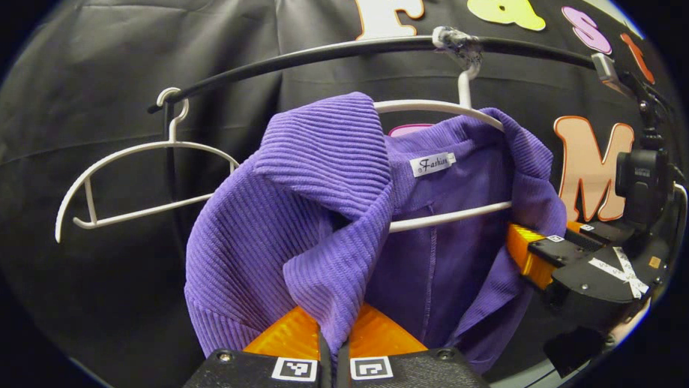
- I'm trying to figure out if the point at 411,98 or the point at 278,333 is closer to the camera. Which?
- the point at 278,333
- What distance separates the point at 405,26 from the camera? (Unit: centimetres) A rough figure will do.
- 47 centimetres
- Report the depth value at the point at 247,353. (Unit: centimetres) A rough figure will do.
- 6 centimetres
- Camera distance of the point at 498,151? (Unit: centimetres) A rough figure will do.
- 20 centimetres
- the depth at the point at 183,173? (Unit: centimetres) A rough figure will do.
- 41 centimetres
